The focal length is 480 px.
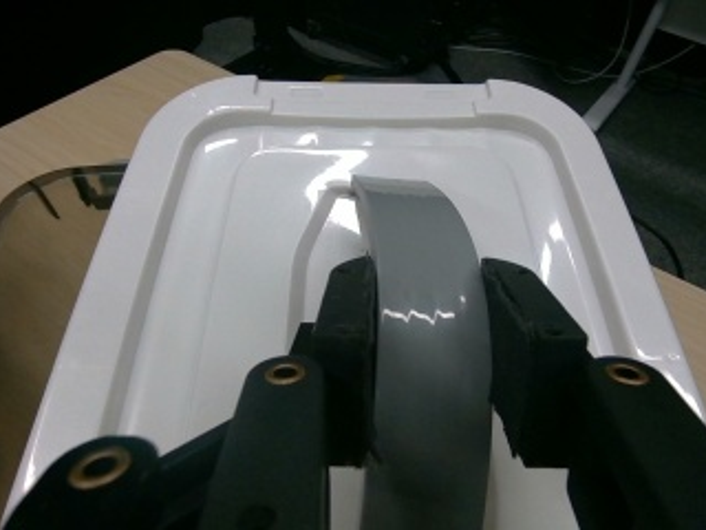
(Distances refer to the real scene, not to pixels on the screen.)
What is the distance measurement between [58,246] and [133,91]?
339mm

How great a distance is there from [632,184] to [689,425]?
1.640 meters

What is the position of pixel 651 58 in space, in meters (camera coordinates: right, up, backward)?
(1.177, 0.813, -1.793)

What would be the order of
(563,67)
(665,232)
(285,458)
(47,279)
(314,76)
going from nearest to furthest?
(285,458) < (47,279) < (665,232) < (314,76) < (563,67)

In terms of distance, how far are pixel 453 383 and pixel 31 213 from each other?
0.266 metres

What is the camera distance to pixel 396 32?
5.595ft

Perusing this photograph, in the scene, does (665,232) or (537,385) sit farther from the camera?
(665,232)

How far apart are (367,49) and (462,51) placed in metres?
0.405

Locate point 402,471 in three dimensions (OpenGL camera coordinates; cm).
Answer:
(0.9, -3.7, -8.6)

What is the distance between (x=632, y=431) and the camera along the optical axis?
0.058 metres

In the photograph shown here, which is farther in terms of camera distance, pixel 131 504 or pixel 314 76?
pixel 314 76

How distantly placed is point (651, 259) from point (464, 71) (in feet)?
3.249

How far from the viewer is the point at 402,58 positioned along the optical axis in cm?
177.1

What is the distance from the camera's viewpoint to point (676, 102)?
1.753 m

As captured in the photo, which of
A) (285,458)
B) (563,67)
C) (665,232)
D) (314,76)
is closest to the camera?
(285,458)

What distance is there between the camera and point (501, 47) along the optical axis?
6.333ft

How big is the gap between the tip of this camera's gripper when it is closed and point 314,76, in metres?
1.768

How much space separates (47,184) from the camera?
10.67 inches

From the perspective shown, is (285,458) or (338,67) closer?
(285,458)

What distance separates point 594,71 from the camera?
182.4 centimetres

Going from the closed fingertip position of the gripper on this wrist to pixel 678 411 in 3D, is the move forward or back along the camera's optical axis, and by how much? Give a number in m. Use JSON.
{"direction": "back", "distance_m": 0.051}

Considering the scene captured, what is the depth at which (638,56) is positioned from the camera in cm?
161.8

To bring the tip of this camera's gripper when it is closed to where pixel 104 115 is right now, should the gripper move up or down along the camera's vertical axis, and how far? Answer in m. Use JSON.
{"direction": "up", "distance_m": 0.168}

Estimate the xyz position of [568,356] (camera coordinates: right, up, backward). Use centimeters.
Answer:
(3.4, -1.4, -7.3)

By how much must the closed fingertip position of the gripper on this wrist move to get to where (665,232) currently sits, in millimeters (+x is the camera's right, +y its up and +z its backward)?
(889, 102, -1209)

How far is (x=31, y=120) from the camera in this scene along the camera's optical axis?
521 mm

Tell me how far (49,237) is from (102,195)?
0.037 meters
